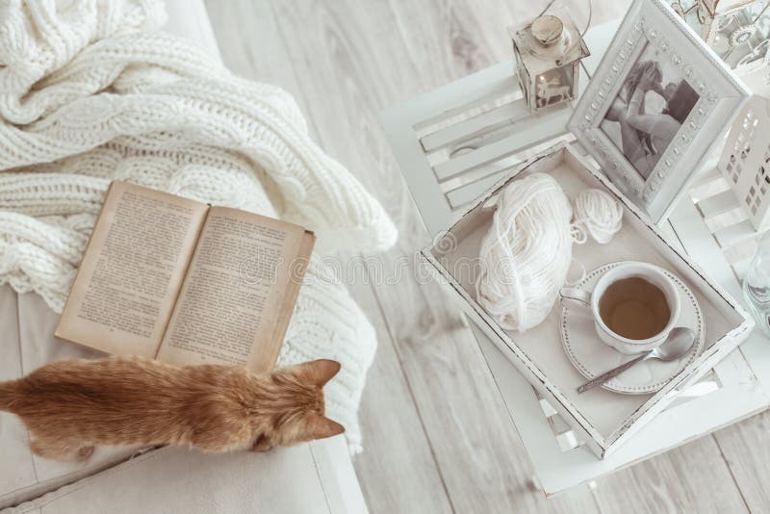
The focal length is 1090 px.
Prompt: Please tell me the depth of the yellowed book page at (132, 269) as seen from the camera. Round it.
Response: roughly 4 feet

Prompt: Please tell me the depth of the ball of white yarn at (525, 252) as seen from the camera. Round it.
Response: roughly 4 feet

Prompt: Please tell me the depth of the spot at (487, 419) as seen from the camera. Round it.
Response: roughly 5 feet

Prompt: Please tell me the depth of the white wooden tray as seen from the camera. Round it.
Response: roughly 4 feet

Prompt: Please tell me the depth of the open book as seen from the camera. Round it.
Response: roughly 4 feet

Prompt: Please tell me the depth of the white saucer as seen from the camera. Round it.
Response: roughly 4 feet

Prompt: whether the spot at (427, 378) is farther from the viewer than the spot at (556, 34)
Response: yes

Prompt: What's the range from the camera to the black and white photograph? Round it.
Response: roughly 4 feet

